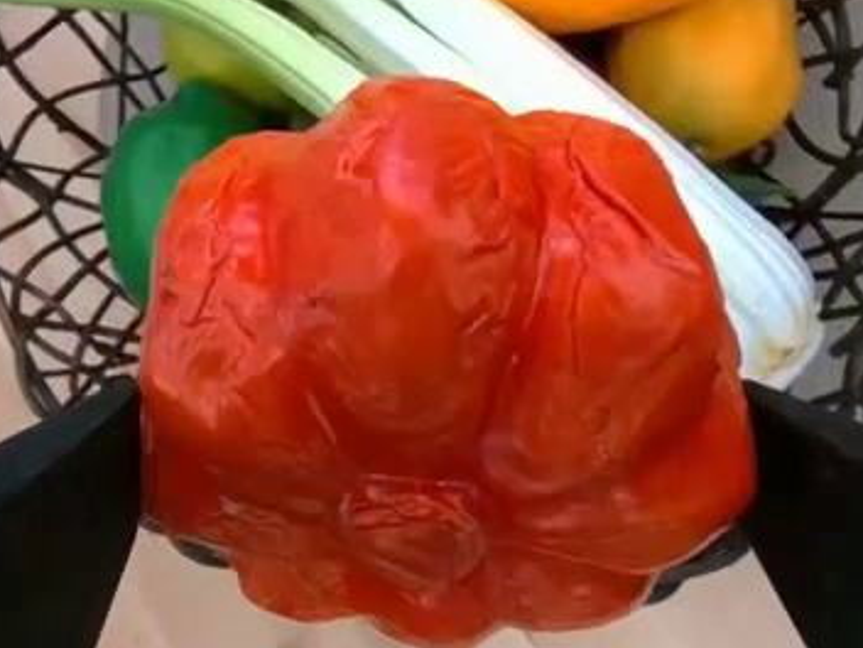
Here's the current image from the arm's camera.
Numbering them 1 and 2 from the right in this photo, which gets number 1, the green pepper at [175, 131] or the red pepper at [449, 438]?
the red pepper

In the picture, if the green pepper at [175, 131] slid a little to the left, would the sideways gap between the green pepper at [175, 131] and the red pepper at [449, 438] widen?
yes

